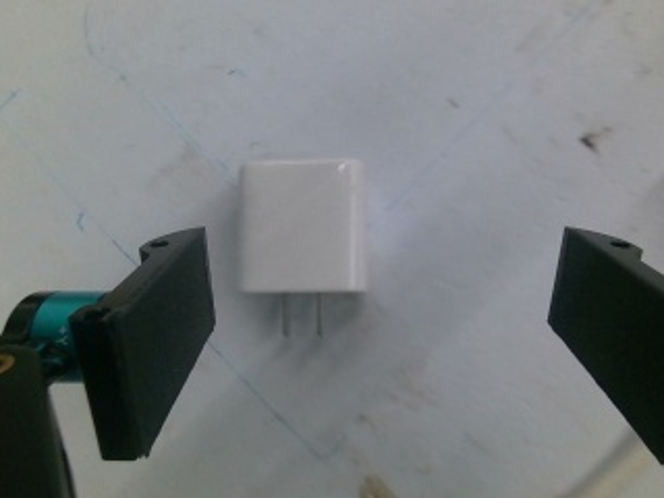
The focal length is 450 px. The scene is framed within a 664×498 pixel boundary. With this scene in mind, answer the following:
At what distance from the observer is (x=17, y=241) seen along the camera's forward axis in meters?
0.20

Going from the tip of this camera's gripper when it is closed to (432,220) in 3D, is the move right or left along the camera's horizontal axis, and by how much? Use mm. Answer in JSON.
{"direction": "right", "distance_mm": 29}

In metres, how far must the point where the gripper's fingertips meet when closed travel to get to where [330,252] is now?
0.05

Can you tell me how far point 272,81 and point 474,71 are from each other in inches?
3.46

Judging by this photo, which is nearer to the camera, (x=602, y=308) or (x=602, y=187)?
(x=602, y=308)

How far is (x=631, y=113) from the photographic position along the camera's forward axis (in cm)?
18.4

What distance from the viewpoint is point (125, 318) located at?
0.234 feet

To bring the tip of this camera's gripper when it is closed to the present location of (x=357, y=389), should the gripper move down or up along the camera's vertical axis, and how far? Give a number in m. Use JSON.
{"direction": "down", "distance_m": 0.047}

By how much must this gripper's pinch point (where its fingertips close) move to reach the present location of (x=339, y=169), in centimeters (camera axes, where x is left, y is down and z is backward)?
(1.0, -3.7, -5.1)

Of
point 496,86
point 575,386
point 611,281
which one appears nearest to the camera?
point 611,281

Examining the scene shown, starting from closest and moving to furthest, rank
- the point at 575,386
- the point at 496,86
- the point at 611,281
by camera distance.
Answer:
the point at 611,281 < the point at 575,386 < the point at 496,86

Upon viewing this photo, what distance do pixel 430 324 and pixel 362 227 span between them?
0.163ft

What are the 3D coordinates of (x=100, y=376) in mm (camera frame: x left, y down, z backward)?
(36, 20, -71)

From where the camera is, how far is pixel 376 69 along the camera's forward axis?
0.20 meters

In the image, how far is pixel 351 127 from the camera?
19.3cm

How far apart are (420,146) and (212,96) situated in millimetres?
94

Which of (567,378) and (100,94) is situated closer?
(567,378)

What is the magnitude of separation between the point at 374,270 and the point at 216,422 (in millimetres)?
87

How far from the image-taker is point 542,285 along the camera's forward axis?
0.18m

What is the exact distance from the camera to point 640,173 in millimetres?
180

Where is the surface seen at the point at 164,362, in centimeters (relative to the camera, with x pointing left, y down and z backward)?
(3.1, 2.1, -8.4)

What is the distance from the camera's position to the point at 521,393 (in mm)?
171

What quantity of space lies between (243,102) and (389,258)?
94 millimetres

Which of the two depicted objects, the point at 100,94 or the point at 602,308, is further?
the point at 100,94

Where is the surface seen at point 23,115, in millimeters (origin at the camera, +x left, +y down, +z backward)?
(140, -61, -207)

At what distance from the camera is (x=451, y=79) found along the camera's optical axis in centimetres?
19.3

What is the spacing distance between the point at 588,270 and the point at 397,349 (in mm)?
94
